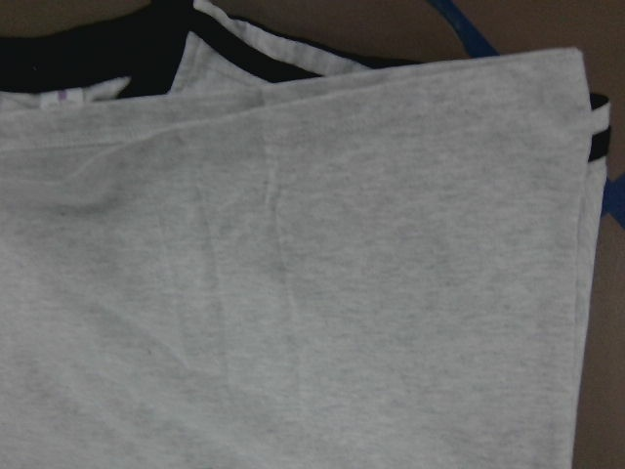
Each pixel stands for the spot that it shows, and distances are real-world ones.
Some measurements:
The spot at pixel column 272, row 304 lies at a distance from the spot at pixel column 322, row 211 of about 2.3 inches.
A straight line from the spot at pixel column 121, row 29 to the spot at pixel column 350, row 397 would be 9.1 inches long.
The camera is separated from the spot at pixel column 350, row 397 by 9.9 inches.
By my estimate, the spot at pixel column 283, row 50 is 9.0 inches from the camera.
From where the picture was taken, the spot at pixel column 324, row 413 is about 10.0 inches away.
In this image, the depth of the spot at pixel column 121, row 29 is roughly 9.3 inches.
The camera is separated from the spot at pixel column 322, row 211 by 9.2 inches.
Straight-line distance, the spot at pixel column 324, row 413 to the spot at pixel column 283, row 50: 7.8 inches.
